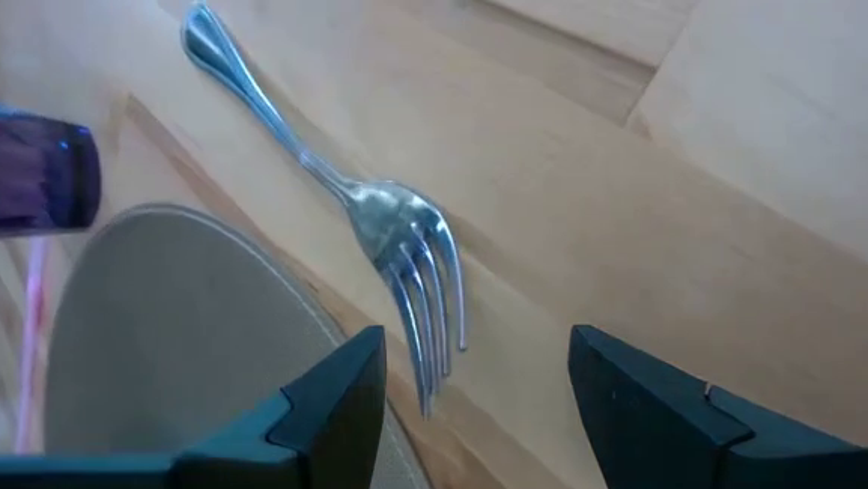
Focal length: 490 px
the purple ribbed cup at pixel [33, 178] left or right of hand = left
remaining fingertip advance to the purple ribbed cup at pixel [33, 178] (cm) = 14.2
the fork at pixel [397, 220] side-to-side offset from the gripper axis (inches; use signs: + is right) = -0.9
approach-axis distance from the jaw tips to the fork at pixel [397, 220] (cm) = 3.8
